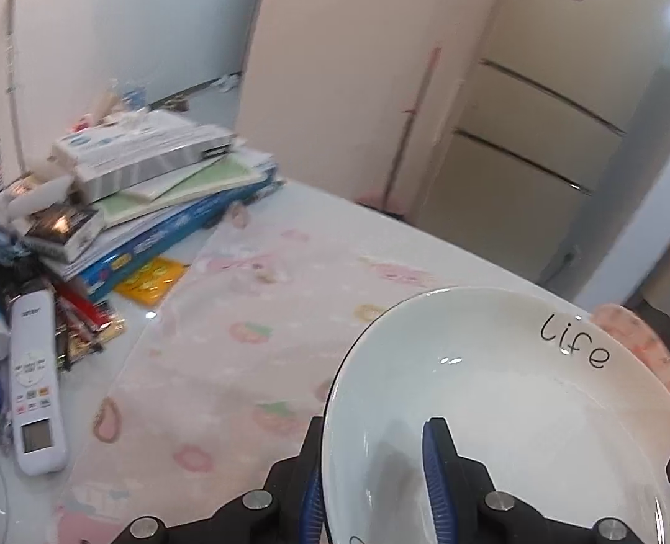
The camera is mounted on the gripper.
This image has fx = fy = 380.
**Depth estimate for the point at (x=595, y=292), please. Give it in metres.**
1.32 m.

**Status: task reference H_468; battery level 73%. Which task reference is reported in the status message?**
H_468

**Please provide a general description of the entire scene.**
A gripper is positioned at a white plate bearing the word "Life", above a light table partly covered by a pale sheet with a fruit pattern. On the left side of the table are a stack of books and papers with a box on top, a remote control and assorted small items. A pale wall and a tall, light-coloured unit with panels stand in the background.

**Say the depth of the point at (x=418, y=311). Give it in metres.**
0.15 m.

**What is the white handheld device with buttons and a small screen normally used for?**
Controlling an appliance remotely, such as an air conditioner.

**How far away from the viewer does the point seen at (x=558, y=114) sit? Give it in metres.**
0.94 m.

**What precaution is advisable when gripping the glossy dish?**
Grip it gently but securely.

**Of the two, the point at (x=607, y=182) and the point at (x=48, y=327), which one is farther back?**
The point at (x=607, y=182).

